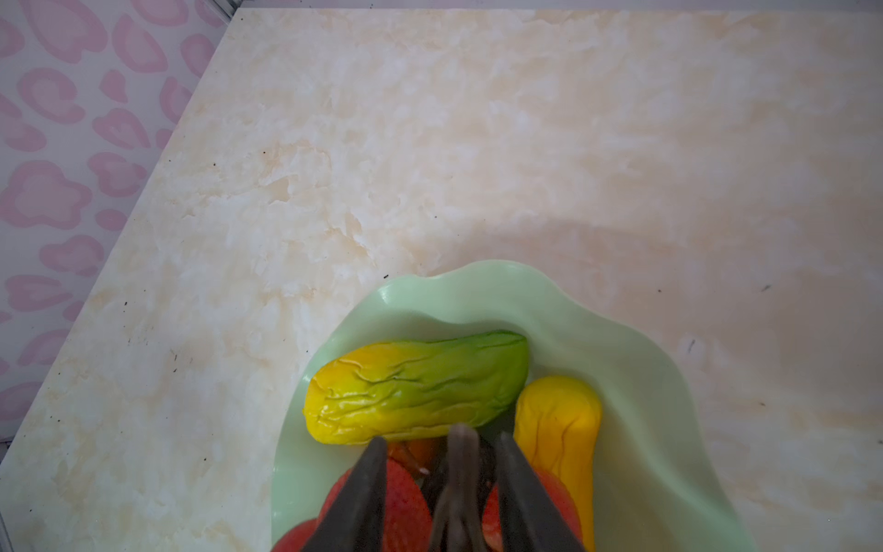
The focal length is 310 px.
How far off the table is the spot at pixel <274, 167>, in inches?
0.0
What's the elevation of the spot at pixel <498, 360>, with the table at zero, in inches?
1.9
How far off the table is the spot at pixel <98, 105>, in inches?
2.0
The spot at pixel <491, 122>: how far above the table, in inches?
0.0
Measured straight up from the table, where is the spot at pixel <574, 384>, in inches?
1.6
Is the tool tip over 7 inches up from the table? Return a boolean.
False.
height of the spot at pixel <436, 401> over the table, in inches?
2.5
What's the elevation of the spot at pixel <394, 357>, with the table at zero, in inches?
2.8
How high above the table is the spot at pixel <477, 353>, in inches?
2.1
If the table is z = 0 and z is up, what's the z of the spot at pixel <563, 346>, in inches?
1.6
